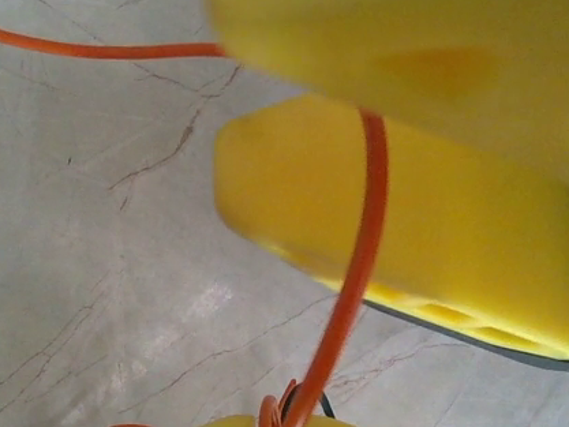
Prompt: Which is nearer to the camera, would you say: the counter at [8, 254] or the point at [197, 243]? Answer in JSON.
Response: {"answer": "counter at [8, 254]"}

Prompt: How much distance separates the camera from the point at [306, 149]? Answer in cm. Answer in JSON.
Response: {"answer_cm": 7.6}

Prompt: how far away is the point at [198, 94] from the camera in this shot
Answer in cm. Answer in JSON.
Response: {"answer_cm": 13.1}

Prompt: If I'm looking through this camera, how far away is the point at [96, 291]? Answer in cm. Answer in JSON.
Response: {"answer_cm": 11.7}

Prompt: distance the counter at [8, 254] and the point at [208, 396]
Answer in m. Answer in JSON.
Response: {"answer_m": 0.061}

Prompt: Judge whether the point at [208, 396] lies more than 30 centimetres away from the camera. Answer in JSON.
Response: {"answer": false}

